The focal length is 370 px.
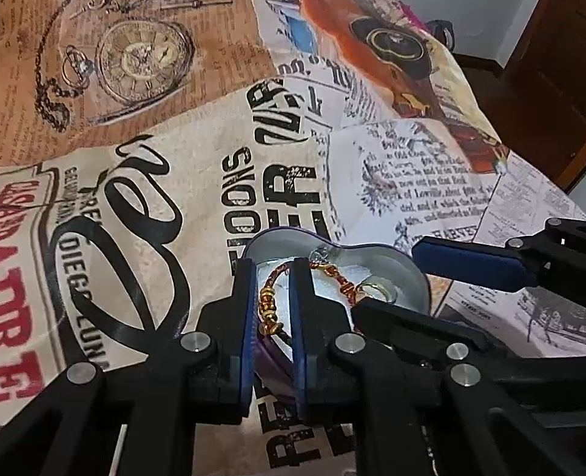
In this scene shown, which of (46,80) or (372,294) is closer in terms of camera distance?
(372,294)

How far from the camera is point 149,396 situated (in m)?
0.07

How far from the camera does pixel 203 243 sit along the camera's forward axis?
8.73 inches

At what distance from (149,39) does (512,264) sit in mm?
469

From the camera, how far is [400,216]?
26.0cm

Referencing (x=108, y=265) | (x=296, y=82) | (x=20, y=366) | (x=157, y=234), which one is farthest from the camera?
(x=296, y=82)

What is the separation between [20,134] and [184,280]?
12.42 inches

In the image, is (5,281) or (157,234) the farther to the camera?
(157,234)

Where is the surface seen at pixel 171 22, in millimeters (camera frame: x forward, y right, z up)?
(409, -159, 277)

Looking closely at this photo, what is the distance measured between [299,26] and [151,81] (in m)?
0.25

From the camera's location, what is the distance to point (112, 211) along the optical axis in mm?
215

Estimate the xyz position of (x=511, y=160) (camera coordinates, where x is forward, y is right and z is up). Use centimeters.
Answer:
(33.7, 23.0, 7.1)

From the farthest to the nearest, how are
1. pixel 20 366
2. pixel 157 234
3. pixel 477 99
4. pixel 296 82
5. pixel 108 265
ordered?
pixel 477 99 > pixel 296 82 > pixel 157 234 > pixel 108 265 > pixel 20 366

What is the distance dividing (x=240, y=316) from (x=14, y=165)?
38.5 cm

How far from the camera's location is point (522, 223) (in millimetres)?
281

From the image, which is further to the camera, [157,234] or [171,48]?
[171,48]

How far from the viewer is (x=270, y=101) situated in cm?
32.1

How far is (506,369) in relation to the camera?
0.292 feet

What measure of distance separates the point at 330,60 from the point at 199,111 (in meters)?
0.17

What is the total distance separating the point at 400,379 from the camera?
0.237 ft

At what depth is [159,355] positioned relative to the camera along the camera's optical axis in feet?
0.25

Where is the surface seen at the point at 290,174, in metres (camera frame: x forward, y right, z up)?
(0.253, -0.002, 0.043)

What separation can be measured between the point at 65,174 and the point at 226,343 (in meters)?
0.30
